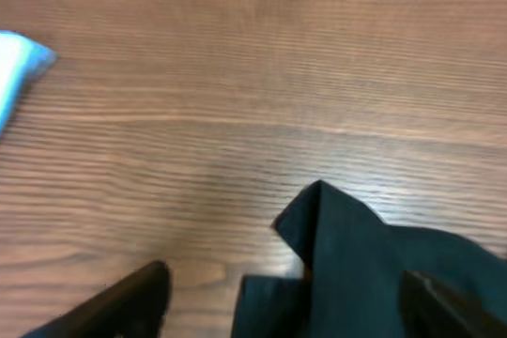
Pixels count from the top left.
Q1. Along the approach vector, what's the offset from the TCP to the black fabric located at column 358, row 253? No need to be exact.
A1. 6 cm.

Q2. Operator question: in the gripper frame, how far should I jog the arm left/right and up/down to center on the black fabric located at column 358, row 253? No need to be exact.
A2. 4 cm to the right, then 4 cm down.

